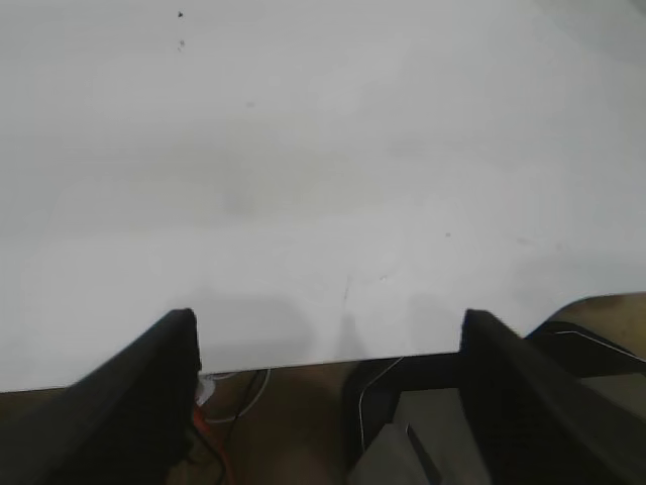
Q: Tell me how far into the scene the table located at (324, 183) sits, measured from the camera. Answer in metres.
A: around 0.314 meters
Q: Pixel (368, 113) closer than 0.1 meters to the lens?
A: no
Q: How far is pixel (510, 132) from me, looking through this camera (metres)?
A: around 0.322 meters
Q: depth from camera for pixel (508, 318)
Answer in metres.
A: around 0.303 meters
